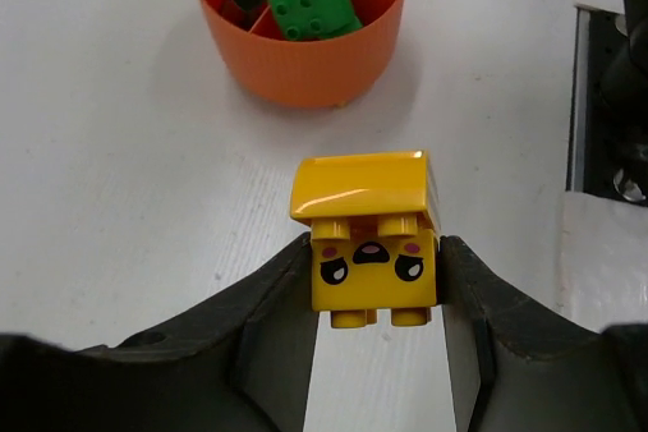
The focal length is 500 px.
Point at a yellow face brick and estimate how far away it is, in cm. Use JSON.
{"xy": [371, 272], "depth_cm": 12.8}
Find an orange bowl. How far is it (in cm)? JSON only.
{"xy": [297, 74], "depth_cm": 34.3}
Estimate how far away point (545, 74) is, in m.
0.448
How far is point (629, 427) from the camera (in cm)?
3.1
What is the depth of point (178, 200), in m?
0.365
